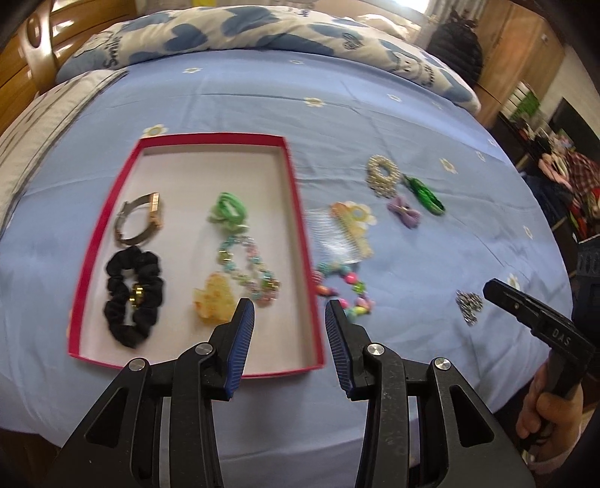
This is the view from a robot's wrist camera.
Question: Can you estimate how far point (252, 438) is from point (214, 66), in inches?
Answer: 29

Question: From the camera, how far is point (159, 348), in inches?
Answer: 6

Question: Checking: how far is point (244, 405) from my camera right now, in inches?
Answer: 6

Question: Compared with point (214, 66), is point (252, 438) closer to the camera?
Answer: Yes.

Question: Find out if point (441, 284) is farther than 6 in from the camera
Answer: Yes.

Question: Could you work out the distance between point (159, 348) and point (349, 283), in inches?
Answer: 7

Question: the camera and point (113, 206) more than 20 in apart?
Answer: No.

